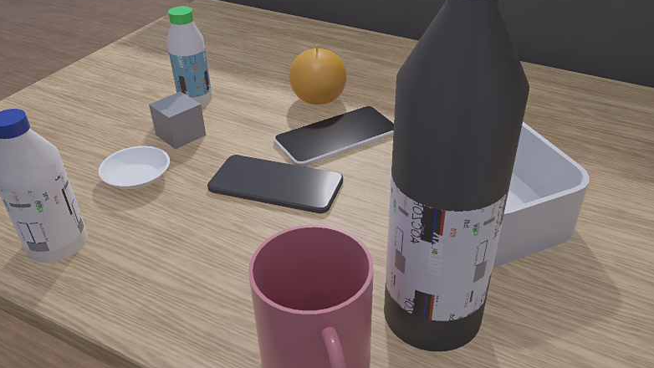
**Looking at this photo, what's the depth of pixel 58,161?**
0.571 m

**What depth would a depth sensor at the camera report for the phone @ 334,135?**
0.763 m

**Measure the bottle @ 188,56 to the cube @ 177,120, straight line.**
0.105 m

